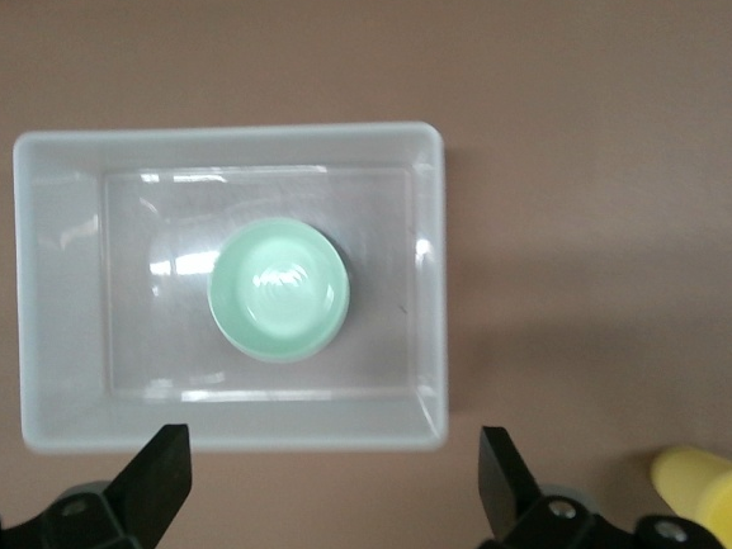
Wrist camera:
Q: How far is the spot at (718,440) from me, looking through this camera (cm)? Round it. Number only.
A: 47
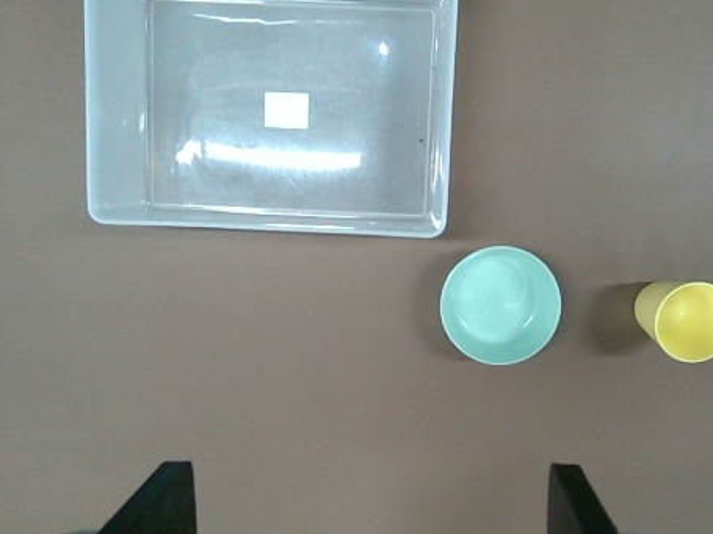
Q: How far is the spot at (295,342) from me, looking through this camera (cm)? Round it. Number only.
A: 66
